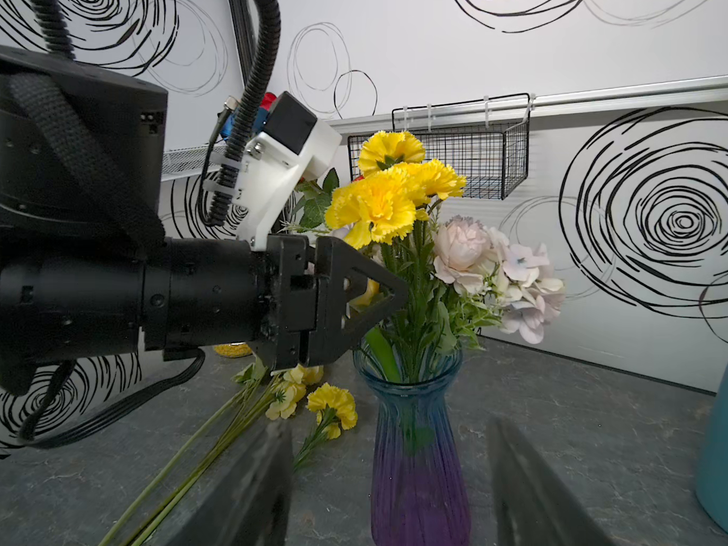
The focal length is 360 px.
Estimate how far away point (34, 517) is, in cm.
44.9
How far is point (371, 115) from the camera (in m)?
0.784
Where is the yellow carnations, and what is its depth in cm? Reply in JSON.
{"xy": [387, 198], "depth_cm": 24.0}
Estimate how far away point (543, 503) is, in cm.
6.5
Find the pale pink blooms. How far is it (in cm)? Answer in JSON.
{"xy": [464, 247], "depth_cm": 28.4}
